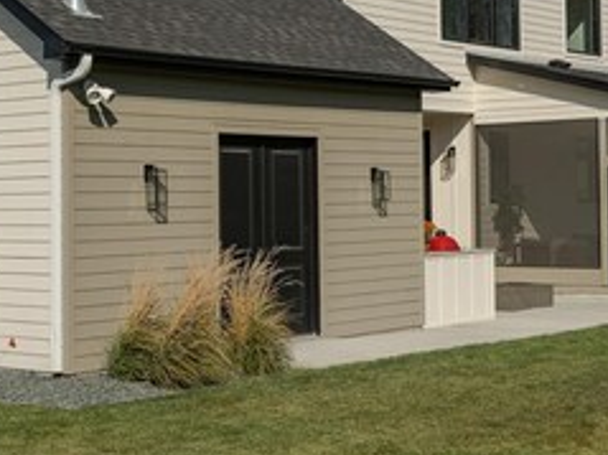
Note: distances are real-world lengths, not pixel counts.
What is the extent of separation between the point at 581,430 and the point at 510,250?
12.7 metres

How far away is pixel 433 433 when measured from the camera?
9.24 meters

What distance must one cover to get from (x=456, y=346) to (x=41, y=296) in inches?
179

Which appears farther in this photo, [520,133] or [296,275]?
[520,133]

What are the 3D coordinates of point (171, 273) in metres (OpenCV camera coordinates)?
(-1.32, 0.45, 12.98)

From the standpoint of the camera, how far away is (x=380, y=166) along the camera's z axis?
1569cm

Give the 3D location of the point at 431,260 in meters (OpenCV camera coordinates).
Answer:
(1.61, 0.41, 16.54)

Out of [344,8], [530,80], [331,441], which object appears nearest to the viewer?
[331,441]

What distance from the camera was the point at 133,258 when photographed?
41.3ft

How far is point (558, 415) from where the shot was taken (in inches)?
391

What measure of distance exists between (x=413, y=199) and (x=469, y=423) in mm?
6766

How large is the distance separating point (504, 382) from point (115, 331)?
363 centimetres

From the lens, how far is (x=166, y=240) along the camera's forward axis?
12969 millimetres

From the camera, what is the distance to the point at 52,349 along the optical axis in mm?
12032

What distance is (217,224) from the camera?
13606mm

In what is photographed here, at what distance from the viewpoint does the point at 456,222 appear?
21.8 meters

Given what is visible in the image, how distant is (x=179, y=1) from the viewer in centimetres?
1411

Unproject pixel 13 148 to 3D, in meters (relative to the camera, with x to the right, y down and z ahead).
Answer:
(-2.76, -0.75, 12.33)

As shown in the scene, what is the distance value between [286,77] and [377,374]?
383 cm

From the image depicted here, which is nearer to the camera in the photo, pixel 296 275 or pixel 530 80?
pixel 296 275

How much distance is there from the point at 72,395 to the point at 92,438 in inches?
71.9

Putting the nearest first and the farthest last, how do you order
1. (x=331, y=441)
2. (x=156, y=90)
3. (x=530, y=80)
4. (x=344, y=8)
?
(x=331, y=441), (x=156, y=90), (x=344, y=8), (x=530, y=80)

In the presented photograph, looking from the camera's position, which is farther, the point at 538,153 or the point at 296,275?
the point at 538,153
